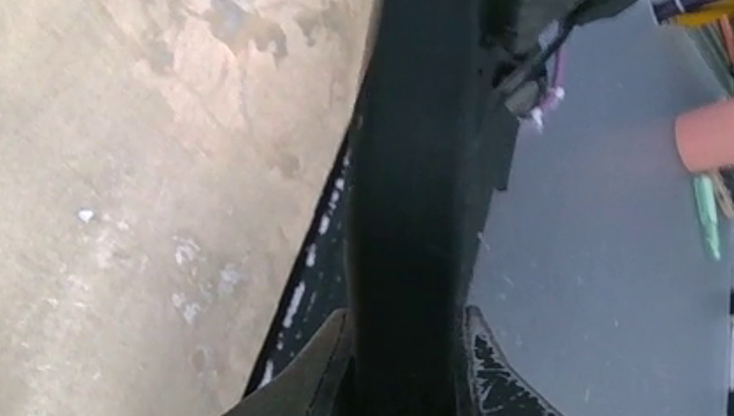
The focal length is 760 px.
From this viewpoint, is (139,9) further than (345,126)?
No

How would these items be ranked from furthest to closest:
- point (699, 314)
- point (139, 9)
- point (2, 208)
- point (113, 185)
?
point (699, 314)
point (139, 9)
point (113, 185)
point (2, 208)

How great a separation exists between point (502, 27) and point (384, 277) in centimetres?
5.1

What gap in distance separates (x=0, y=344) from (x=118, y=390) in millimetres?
47

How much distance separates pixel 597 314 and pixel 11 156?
42.4 cm

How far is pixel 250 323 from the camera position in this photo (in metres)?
0.350

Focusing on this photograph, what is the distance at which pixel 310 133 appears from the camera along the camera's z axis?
15.71 inches

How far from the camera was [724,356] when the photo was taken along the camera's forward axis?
0.742 metres

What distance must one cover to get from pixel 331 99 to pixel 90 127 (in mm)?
139

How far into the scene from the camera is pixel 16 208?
0.943 feet

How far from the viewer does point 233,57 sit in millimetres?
372

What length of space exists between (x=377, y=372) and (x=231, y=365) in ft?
0.858

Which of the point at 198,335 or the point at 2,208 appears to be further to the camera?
the point at 198,335

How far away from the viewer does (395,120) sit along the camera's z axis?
0.251ft

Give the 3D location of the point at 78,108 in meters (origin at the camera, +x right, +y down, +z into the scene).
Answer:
(-0.113, -0.039, 0.311)

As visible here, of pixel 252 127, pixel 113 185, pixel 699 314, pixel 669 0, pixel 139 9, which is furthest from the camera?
pixel 669 0

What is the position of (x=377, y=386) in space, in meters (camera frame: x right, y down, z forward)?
(0.001, 0.021, 0.091)

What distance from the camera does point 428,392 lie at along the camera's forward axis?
3.60 inches

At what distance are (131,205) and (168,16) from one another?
0.090m

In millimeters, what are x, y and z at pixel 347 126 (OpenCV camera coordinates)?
(-10, -45, 421)

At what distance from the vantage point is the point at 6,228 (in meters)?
0.284

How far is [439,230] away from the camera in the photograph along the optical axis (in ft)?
0.249

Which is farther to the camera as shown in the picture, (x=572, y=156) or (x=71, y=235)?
(x=572, y=156)
